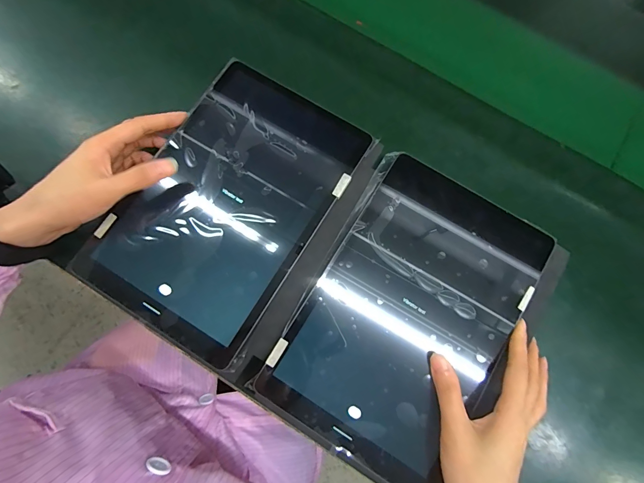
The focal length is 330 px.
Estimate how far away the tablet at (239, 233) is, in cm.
30.7
